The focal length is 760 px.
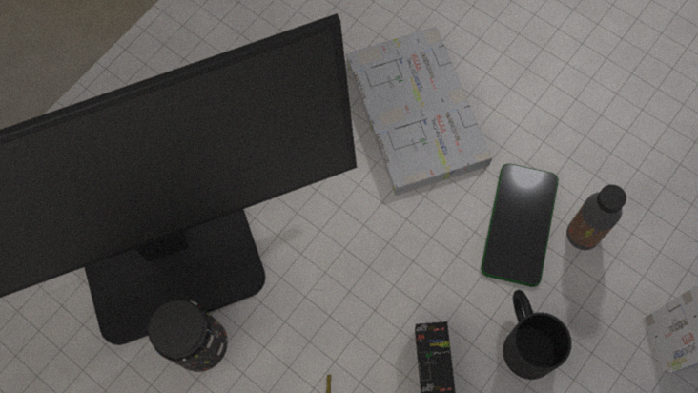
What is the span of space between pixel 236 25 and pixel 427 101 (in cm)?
31.5

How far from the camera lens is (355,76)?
105.2 cm

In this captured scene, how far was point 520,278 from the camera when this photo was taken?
96.4 centimetres

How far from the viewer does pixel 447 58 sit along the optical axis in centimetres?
105.4

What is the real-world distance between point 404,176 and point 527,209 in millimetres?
167

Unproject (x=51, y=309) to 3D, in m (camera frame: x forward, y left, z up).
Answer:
(0.990, 0.385, -0.146)

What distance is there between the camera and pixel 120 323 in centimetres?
96.9

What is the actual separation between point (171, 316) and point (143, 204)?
134mm

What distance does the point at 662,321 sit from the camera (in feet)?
2.917

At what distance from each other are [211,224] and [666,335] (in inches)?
22.84

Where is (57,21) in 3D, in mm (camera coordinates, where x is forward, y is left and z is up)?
(2186, 839, 504)

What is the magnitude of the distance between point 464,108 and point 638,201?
0.851 ft

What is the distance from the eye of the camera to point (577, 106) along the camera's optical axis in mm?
1050

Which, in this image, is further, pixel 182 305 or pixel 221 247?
pixel 221 247

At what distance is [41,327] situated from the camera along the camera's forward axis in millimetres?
983

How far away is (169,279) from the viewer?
0.985 metres

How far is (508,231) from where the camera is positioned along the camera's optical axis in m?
0.986

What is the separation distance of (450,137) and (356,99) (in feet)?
0.494

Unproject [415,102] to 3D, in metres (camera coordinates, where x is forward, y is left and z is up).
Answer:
(1.034, -0.091, 0.128)
